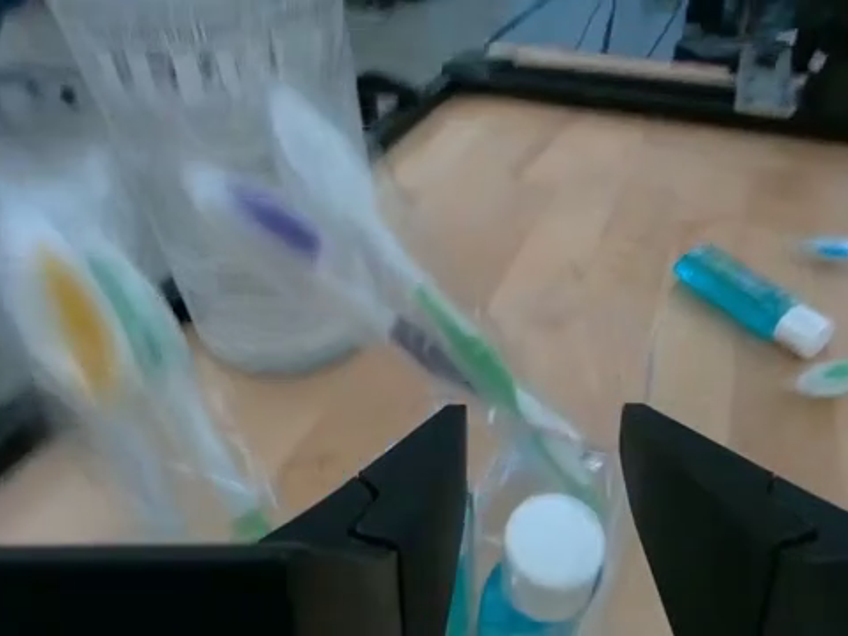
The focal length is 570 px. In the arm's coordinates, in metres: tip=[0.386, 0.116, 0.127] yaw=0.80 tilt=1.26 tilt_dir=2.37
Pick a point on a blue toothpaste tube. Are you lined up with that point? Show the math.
Blue toothpaste tube: at (550, 541)
Spot straight below the gripper: (535, 520)
Gap right in the image ≈ 0.003 m
Gap up in the image ≈ -0.004 m
Image right, in the arm's axes = (cos(yaw), sin(yaw)) = (cos(0.80), sin(0.80)) = (0.697, 0.717)
Image up, in the arm's axes = (-sin(yaw), cos(yaw)) = (-0.717, 0.697)
Move = gap right · image right + gap up · image up = 0.003 · (0.697, 0.717) + (-0.004) · (-0.717, 0.697) = (0.005, -0.001) m
Goal = tip + move = (0.386, 0.116) + (0.005, -0.001) = (0.391, 0.115) m
Distance to move = √(0.005² + (-0.001)²) = 0.005 m
Lined up (within 0.02 m)? 0.005 < 0.02, so yes
